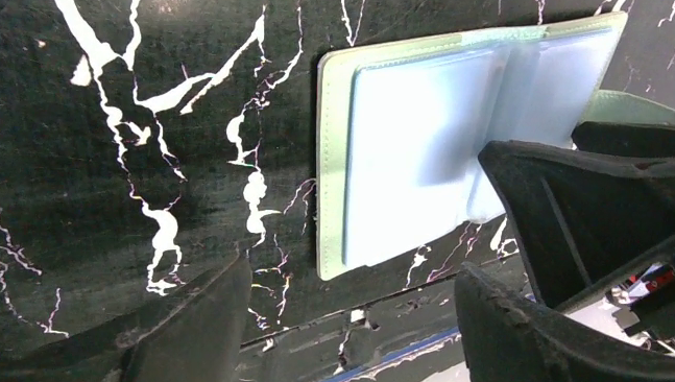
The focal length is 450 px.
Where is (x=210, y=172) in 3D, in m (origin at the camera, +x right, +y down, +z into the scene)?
(-0.042, -0.006, 0.153)

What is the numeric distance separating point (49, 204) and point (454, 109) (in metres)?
0.146

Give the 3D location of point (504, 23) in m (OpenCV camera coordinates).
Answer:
(0.066, -0.066, 0.178)

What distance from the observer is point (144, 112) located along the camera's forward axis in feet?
0.431

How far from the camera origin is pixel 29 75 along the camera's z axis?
11.3 centimetres

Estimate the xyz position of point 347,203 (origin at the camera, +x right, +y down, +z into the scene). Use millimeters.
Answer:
(5, 5, 191)

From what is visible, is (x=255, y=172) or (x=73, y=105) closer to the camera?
(x=73, y=105)

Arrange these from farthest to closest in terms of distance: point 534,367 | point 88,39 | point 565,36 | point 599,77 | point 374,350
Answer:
point 374,350 > point 599,77 > point 565,36 > point 88,39 > point 534,367

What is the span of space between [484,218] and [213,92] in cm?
16.4

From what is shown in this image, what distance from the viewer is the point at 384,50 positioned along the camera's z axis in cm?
15.7

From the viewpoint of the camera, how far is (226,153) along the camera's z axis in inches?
5.99

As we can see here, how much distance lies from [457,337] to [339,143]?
22.7cm

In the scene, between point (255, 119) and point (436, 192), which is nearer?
point (255, 119)

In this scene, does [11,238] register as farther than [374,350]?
No

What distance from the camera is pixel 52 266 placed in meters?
0.145

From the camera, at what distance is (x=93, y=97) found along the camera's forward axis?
0.123 m

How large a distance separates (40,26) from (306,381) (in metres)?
0.227

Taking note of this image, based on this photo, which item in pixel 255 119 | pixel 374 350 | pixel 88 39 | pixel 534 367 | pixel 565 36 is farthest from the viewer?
pixel 374 350

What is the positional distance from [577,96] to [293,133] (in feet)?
0.482

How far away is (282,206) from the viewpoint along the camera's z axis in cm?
17.7

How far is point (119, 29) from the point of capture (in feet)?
0.382

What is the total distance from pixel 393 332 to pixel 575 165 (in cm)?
17.0

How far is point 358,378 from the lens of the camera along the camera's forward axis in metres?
0.296
